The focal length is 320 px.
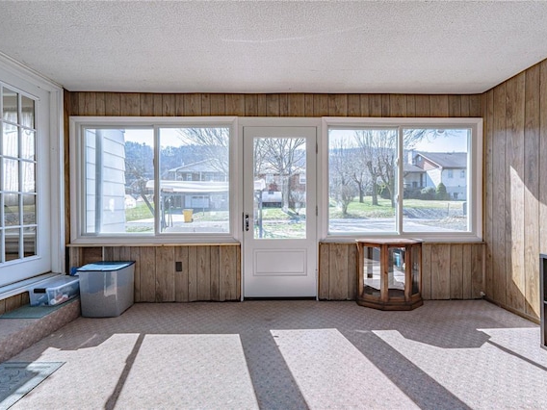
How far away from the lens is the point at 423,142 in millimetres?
3847

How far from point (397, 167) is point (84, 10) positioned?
3.34 m

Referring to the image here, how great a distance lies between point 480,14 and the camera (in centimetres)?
214

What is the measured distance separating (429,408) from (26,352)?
2899 millimetres

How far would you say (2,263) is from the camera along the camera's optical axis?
2.97 metres

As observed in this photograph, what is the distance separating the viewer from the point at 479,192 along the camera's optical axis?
3.78 m

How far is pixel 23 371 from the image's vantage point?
88.9 inches

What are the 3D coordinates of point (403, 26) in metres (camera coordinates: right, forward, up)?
(0.95, 2.30, 1.29)

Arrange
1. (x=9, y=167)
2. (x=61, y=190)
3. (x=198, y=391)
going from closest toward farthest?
(x=198, y=391), (x=9, y=167), (x=61, y=190)

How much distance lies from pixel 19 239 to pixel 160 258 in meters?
1.33

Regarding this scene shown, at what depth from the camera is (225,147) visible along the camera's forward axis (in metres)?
3.83

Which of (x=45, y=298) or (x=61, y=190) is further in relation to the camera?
(x=61, y=190)

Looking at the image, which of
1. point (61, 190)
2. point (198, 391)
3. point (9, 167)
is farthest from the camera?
point (61, 190)

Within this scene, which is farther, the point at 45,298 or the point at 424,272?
the point at 424,272

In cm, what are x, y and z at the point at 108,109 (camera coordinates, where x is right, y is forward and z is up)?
(-191, 376, 111)

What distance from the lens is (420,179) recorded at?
151 inches

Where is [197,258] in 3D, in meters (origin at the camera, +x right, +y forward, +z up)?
(-0.89, 3.80, -0.63)

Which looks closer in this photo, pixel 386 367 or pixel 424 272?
pixel 386 367

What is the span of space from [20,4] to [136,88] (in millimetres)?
1524

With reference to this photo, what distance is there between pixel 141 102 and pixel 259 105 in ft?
4.52

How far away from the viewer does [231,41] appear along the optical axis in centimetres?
255

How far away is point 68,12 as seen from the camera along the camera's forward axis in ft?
7.12

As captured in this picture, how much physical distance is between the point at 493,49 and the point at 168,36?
2648 millimetres
